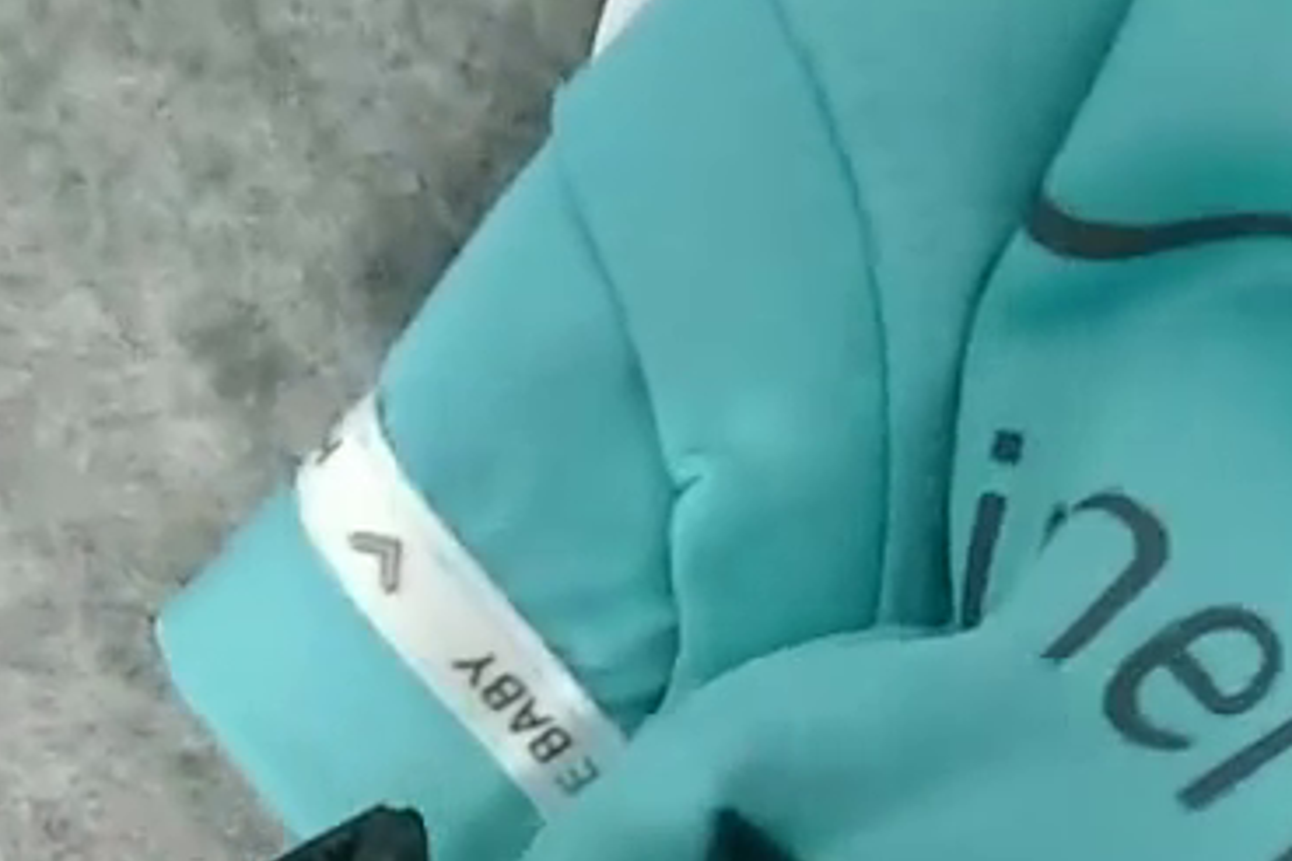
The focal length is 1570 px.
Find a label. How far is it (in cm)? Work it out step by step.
Position in the image: (456, 635)
Edge pixels: (324, 449), (577, 793)
Size in pixels = √((577 − 324)² + (793 − 449)²) = 427 px
Physical size ≈ 3.6 cm
Depth = focal length × physical size / size in pixels = 1570 × 3.6 / 427 = 13.2 cm
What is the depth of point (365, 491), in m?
0.13
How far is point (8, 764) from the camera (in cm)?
19.4
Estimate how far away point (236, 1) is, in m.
0.15
